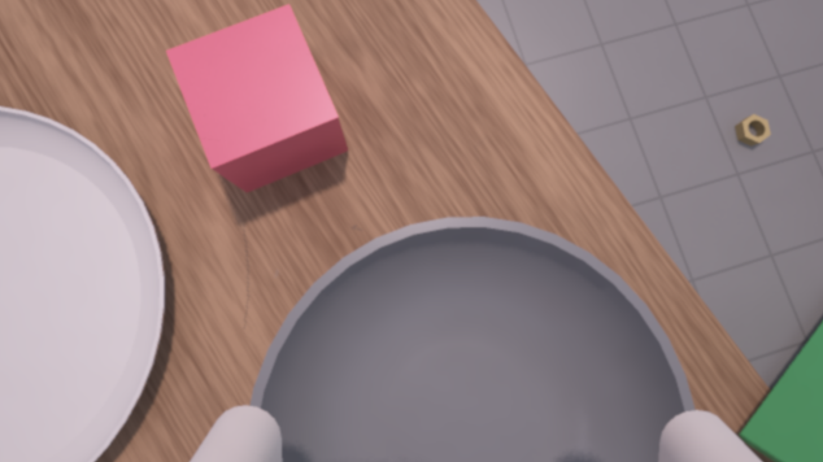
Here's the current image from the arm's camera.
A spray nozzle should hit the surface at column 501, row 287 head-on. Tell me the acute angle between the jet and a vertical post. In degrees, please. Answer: 39
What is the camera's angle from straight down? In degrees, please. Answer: 7
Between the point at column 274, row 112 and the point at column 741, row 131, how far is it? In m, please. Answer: 0.168
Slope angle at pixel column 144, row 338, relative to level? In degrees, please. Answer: 31
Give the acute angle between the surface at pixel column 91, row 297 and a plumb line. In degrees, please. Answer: 90
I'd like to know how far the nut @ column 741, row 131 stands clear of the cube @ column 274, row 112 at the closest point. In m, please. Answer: 0.145
